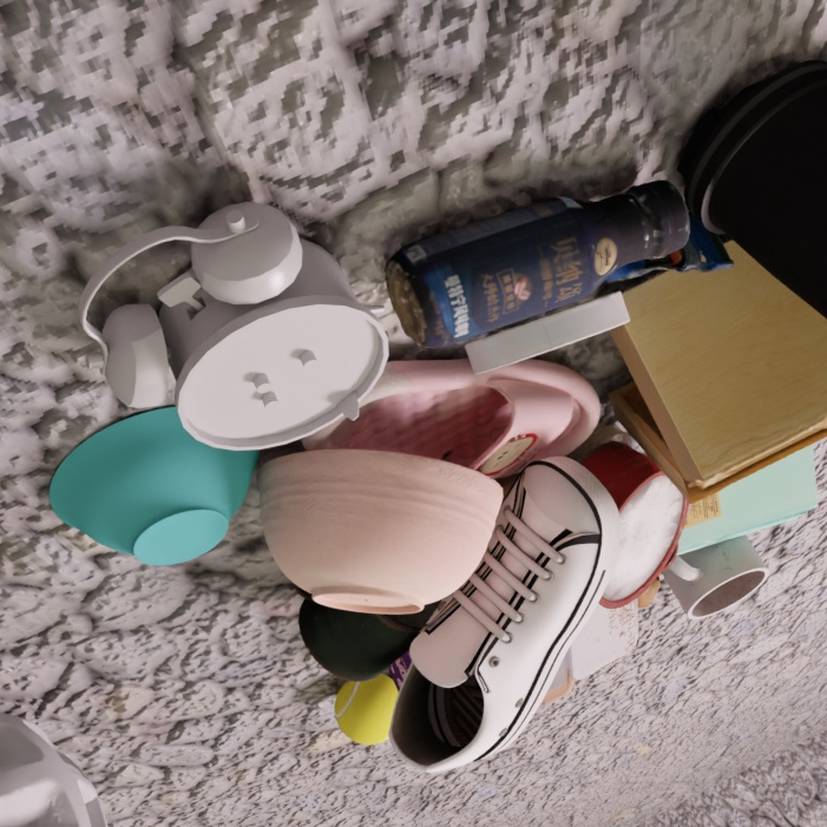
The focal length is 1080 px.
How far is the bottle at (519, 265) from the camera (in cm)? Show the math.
Opposite edges: (392, 308), (686, 210)
True span across the line of sight: about 16.2 cm
Apparent span = sqrt((686 - 392)^2 + (308 - 210)^2) = 310 px
Depth = focal length * true span / apparent span = 1080 * 16.2 / 310 = 56.4 cm
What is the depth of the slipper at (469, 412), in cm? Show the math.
Opposite edges: (304, 440), (580, 445)
True span across the line of sight: about 17.3 cm
Apparent span = sqrt((580 - 304)^2 + (445 - 440)^2) = 276 px
Depth = focal length * true span / apparent span = 1080 * 17.3 / 276 = 67.7 cm
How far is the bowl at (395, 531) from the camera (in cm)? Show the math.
Opposite edges: (259, 514), (493, 534)
True span across the line of sight: about 14.2 cm
Apparent span = sqrt((493 - 259)^2 + (534 - 514)^2) = 235 px
Depth = focal length * true span / apparent span = 1080 * 14.2 / 235 = 65.3 cm
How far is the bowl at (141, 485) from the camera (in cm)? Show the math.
Opposite edges: (72, 451), (227, 532)
True span across the line of sight: about 9.9 cm
Apparent span = sqrt((227 - 72)^2 + (532 - 451)^2) = 175 px
Depth = focal length * true span / apparent span = 1080 * 9.9 / 175 = 61.1 cm
